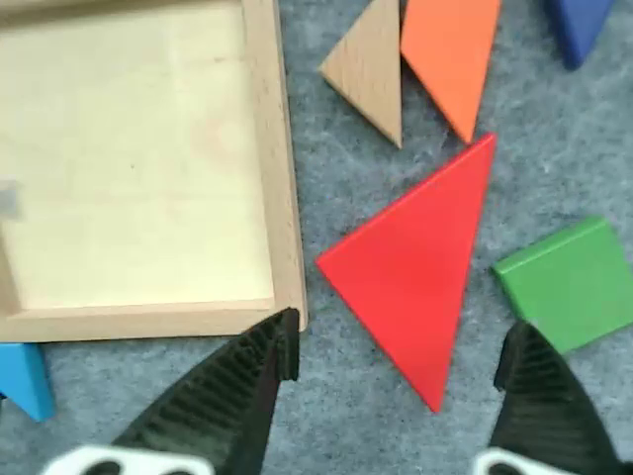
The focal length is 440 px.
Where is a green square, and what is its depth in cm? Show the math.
Pixel: (569, 283)
Endpoints: (546, 236), (597, 338)
Size in the image = sqrt((597 - 546)^2 + (338 - 236)^2) = 114 px
Real size: about 3.5 cm
Distance from the camera = focal length * real size / size in the image = 440 * 3.5 / 114 = 13.5 cm
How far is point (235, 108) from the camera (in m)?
0.14
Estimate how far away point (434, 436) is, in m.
0.17
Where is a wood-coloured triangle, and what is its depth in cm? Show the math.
Pixel: (372, 63)
Endpoints: (323, 75), (400, 73)
Size in the image = sqrt((400 - 323)^2 + (75 - 73)^2) = 77 px
Real size: about 2.3 cm
Distance from the camera = focal length * real size / size in the image = 440 * 2.3 / 77 = 13.1 cm
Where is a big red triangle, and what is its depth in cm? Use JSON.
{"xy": [414, 266], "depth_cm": 14.2}
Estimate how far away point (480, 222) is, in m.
0.14
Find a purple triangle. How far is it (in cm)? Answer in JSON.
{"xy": [579, 19], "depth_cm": 12.0}
